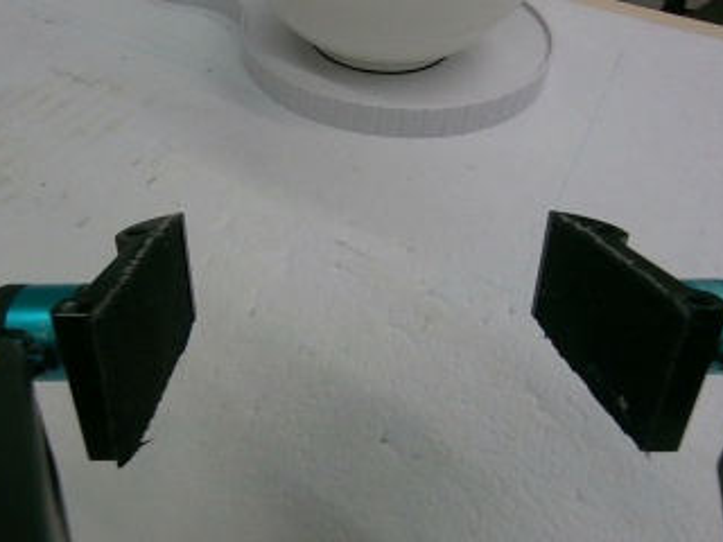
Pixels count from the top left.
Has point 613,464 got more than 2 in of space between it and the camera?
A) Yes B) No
A)
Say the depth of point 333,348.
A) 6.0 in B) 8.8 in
A)
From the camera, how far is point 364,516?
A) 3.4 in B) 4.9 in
B)
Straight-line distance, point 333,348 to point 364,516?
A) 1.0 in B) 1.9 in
B)
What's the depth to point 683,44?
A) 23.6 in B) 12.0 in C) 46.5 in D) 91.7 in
B)
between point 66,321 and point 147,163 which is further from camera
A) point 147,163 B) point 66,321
A)
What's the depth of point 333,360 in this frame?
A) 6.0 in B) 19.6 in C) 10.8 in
A)
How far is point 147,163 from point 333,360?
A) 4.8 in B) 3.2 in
A)
